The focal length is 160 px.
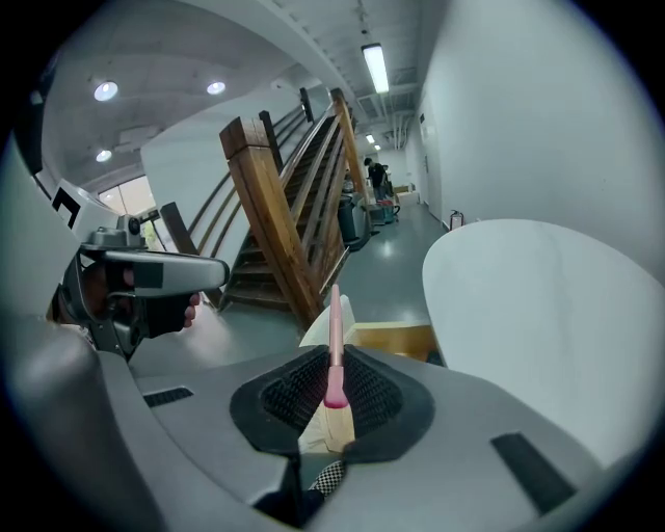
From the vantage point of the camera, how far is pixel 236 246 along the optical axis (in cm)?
191.1

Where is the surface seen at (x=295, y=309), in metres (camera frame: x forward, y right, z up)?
(1.003, -0.275, -0.261)

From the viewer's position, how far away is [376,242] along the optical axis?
7.508 feet

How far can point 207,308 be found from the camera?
5.861 ft

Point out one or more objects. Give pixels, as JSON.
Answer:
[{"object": "pink stick", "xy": [337, 334]}]

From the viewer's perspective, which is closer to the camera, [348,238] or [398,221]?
[348,238]

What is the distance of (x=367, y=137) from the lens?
3.64 meters

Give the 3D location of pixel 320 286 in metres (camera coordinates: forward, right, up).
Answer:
(1.405, -0.150, -0.150)

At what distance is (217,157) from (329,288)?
2.33 meters

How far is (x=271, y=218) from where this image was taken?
0.68m

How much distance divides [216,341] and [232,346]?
269 mm

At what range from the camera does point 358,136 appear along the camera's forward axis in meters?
3.67

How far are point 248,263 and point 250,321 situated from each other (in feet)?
2.74

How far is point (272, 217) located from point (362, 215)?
1.67 metres

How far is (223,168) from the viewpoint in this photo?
167.1 cm

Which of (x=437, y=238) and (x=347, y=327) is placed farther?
(x=437, y=238)

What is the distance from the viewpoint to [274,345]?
112.1 cm

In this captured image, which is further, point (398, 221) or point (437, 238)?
point (398, 221)
